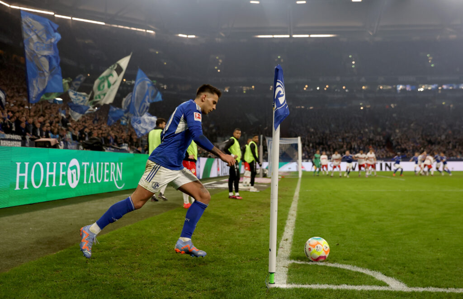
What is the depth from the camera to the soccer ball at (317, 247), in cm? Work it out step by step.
Edge pixels: (304, 249), (329, 249)
Physical size parallel to the image plane ≈ 28.2 cm
Apparent size = 329 - 304 = 25 px
Focal length ≈ 330 px
Depth = focal length × physical size / apparent size = 330 × 28.2 / 25 = 372.2 cm
